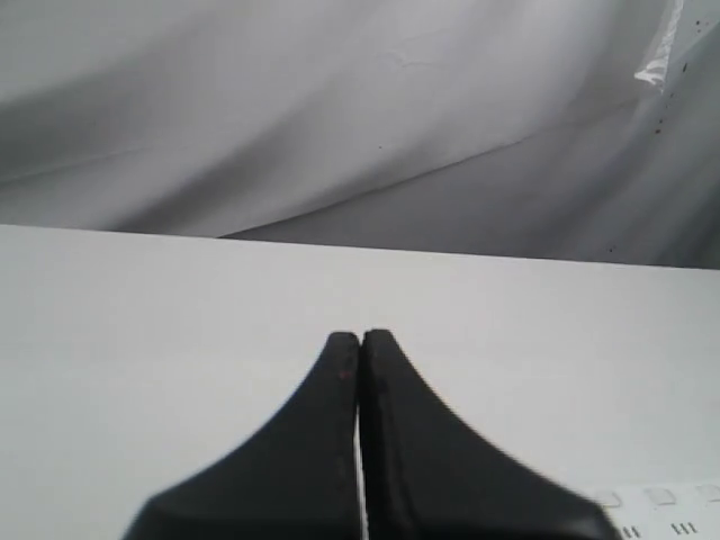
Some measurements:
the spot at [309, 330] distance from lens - 0.552 m
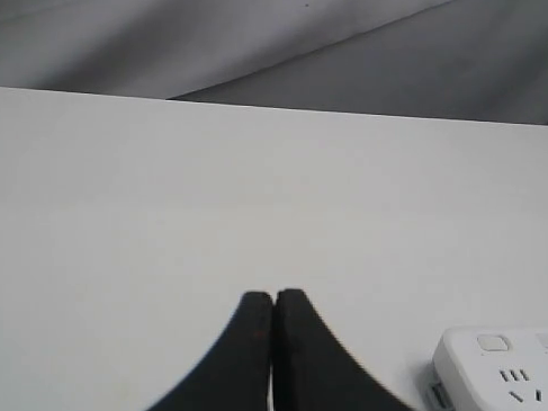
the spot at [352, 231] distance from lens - 0.471 m
